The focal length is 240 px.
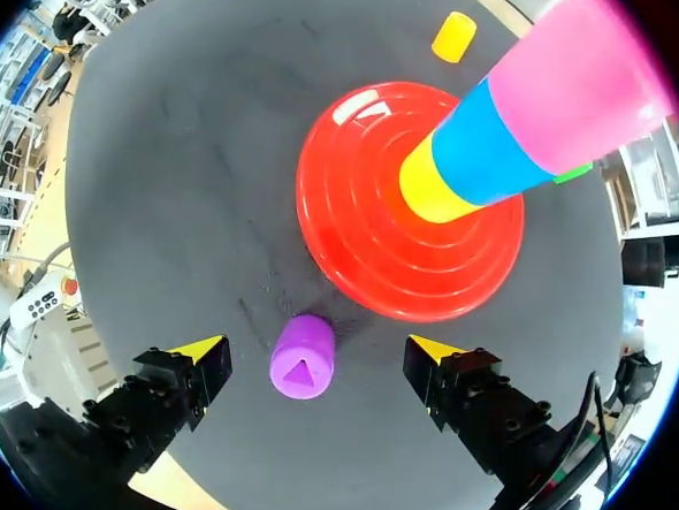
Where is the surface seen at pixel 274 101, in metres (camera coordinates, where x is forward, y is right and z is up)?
(0.155, -0.048, 0.118)

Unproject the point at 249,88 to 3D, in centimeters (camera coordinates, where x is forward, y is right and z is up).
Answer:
(15.4, -7.1, 13.7)

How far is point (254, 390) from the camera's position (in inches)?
6.08

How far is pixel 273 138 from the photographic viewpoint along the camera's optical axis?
155 millimetres

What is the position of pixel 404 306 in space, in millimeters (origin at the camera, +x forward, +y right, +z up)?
(135, 38, -30)

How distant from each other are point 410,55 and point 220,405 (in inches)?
13.64

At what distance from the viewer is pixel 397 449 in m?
0.16

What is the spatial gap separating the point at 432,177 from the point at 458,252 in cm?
5.1

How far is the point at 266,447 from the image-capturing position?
0.15m

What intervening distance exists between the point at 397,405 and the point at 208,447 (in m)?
0.18

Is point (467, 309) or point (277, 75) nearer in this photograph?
point (467, 309)

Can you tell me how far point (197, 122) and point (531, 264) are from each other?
11.99 inches

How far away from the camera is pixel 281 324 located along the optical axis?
15.5cm

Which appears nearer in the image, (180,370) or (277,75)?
(180,370)

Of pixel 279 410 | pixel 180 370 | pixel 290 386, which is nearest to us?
pixel 180 370

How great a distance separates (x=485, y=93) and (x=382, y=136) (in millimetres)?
79

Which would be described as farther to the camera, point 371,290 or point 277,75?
point 277,75

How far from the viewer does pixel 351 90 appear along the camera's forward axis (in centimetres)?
15.7

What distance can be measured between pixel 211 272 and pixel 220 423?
0.438 ft

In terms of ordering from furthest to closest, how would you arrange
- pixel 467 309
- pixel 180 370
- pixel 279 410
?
pixel 279 410 > pixel 467 309 > pixel 180 370

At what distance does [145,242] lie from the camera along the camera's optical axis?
0.15 metres

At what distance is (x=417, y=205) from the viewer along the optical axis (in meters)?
0.13

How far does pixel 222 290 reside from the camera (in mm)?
154
